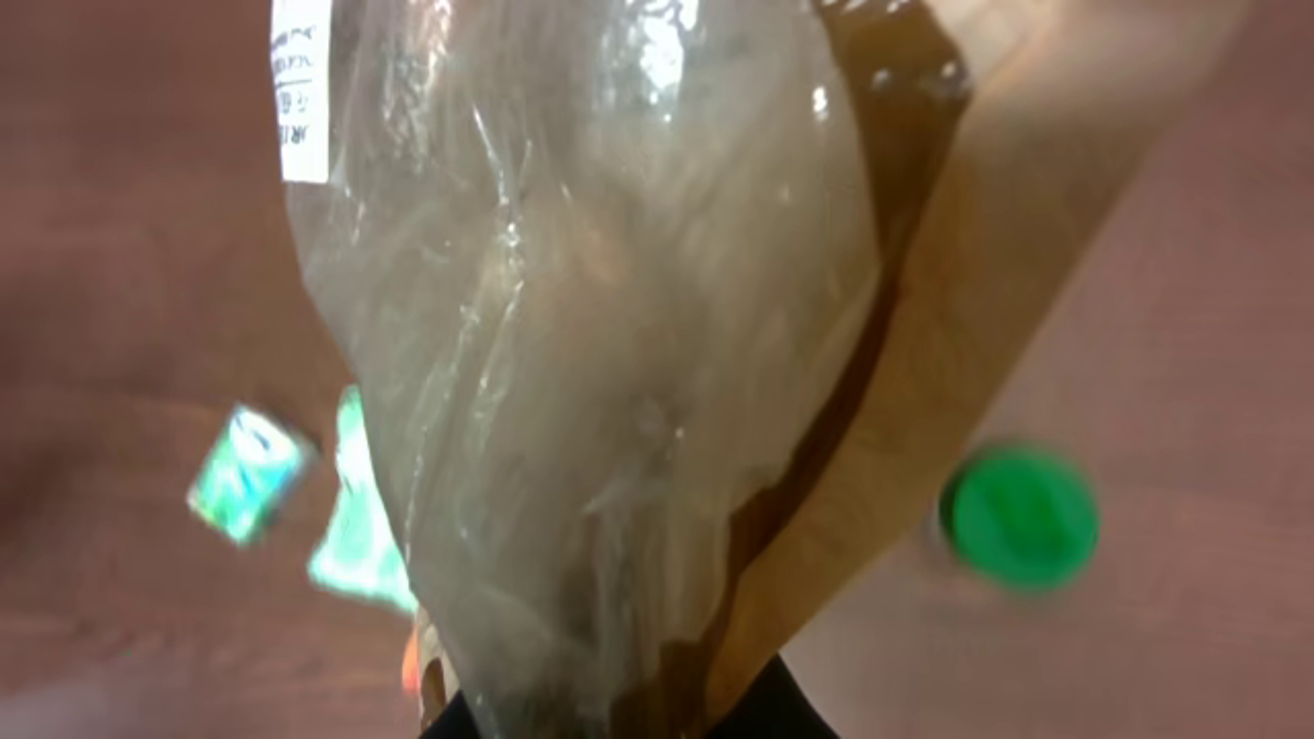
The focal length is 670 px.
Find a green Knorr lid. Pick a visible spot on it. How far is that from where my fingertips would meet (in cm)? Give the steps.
Where the fingertips would meet: pixel (650, 611), depth ~ 9.5 cm
Green Knorr lid: pixel (1019, 516), depth ~ 30.5 cm
Ahead = object depth - fingertip depth = 30.5 - 9.5 = 21.0 cm
Right of the fingertips ~ 16.9 cm
Down from the fingertips ~ 3.4 cm
Total distance = sqrt(ahead**2 + right**2 + down**2) = sqrt(21.0**2 + 16.9**2 + 3.4**2) = 27.2 cm
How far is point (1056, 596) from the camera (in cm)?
37.9
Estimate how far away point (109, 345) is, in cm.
47.9
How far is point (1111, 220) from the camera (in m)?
0.389
